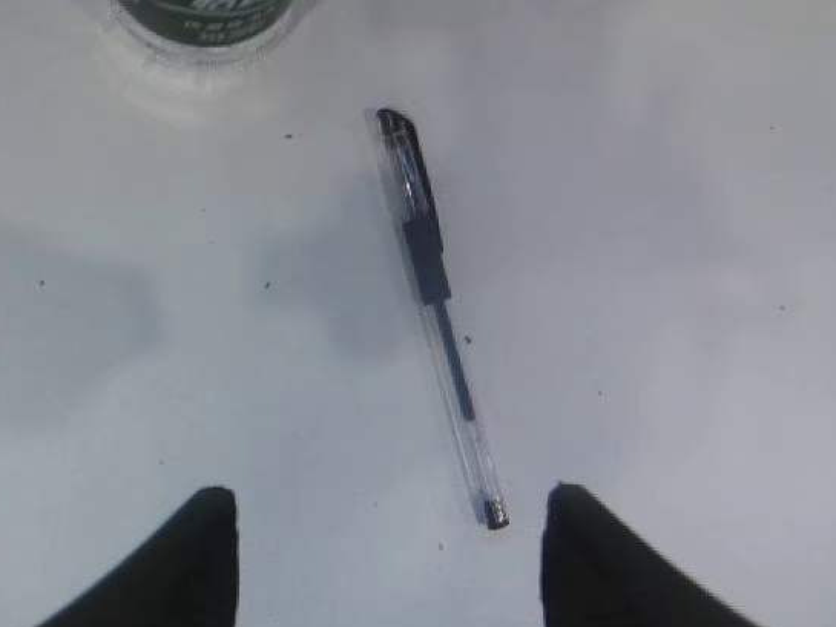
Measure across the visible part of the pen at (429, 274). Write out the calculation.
True span ≈ 15.1 cm
Opposite edges: (391, 110), (490, 528)
Apparent span = √((490 - 391)² + (528 - 110)²) = 430 px
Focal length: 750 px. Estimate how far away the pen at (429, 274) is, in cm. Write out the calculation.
Distance = focal length × true span / apparent span = 750 × 15.1 / 430 = 26.3 cm
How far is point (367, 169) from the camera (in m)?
0.266
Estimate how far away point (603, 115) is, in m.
0.289
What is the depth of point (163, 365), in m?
0.248
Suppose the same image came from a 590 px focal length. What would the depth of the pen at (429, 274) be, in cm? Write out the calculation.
Distance = focal length × true span / apparent span = 590 × 15.1 / 430 = 20.7 cm
